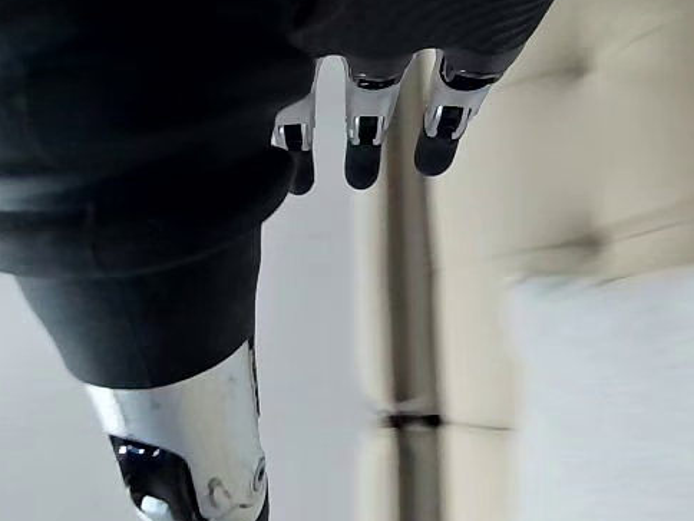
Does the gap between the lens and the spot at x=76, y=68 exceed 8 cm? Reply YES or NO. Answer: NO.
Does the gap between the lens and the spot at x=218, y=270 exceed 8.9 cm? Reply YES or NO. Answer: NO.
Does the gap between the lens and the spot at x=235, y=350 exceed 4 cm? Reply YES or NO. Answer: YES.
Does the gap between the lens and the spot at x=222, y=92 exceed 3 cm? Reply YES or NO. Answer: YES.
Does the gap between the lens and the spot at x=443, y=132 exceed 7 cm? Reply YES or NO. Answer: YES.
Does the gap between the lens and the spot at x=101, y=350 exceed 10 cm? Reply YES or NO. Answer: NO.
